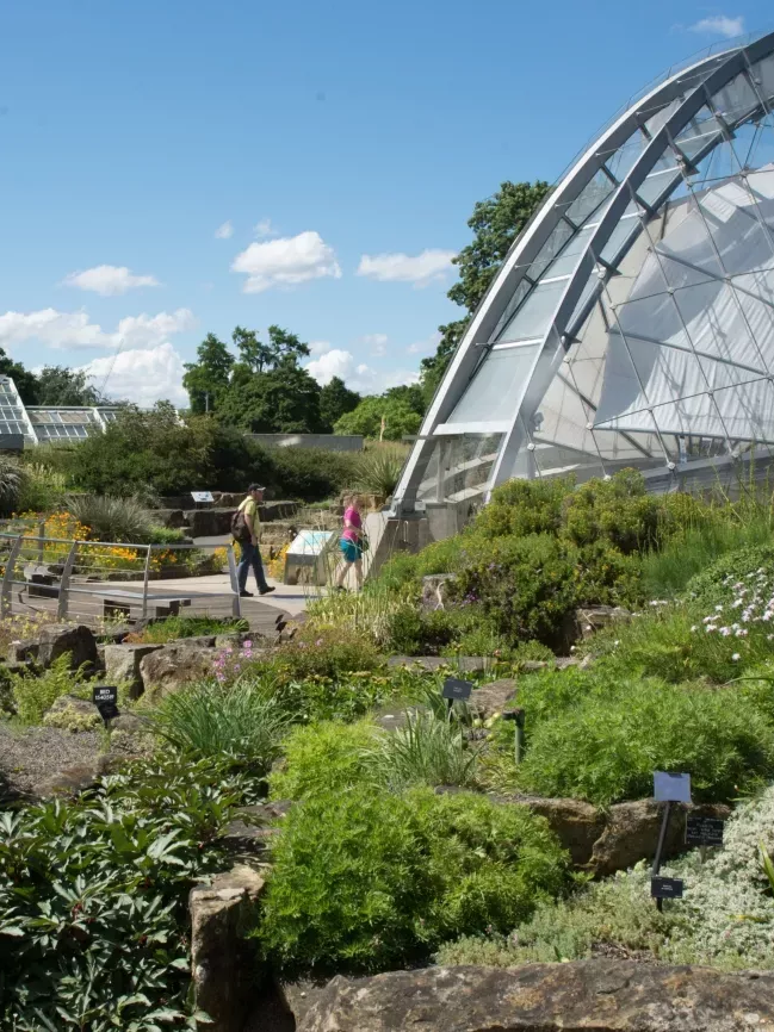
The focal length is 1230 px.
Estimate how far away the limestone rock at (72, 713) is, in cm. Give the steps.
Endpoints: (47, 710), (102, 723)
True size ≈ 36.2 cm
Size in pixels = √((102 - 47)² + (723 - 710)²) = 57 px
Depth = focal length × true size / size in pixels = 1230 × 36.2 / 57 = 781.2 cm
